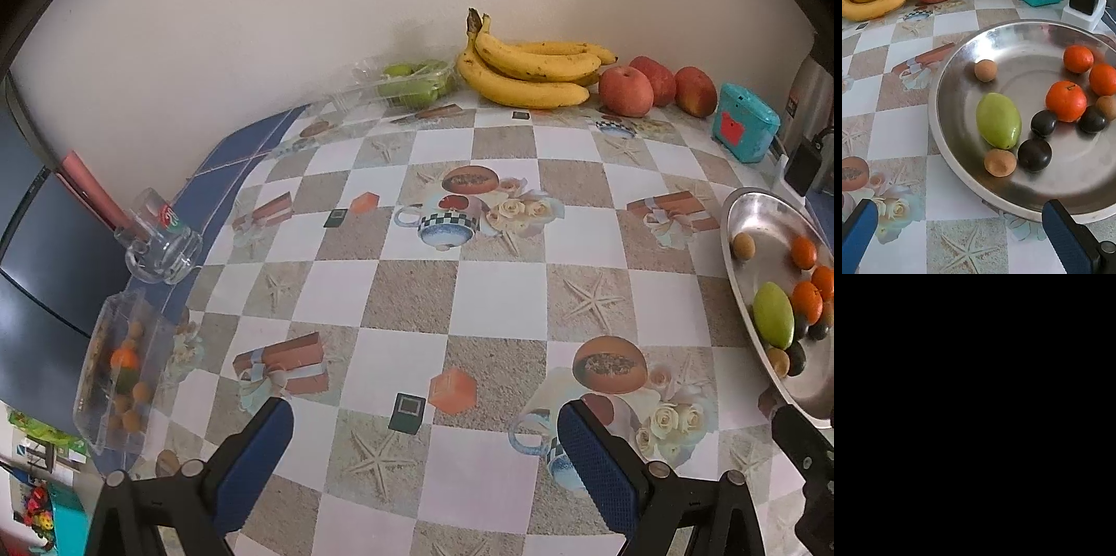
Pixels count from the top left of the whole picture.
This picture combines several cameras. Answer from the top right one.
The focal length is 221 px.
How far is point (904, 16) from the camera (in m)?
0.337
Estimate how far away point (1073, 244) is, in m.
0.073
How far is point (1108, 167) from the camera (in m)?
0.172
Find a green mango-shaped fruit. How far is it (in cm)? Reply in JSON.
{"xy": [998, 120], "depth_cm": 17.6}
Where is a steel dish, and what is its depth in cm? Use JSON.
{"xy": [1031, 38], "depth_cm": 24.4}
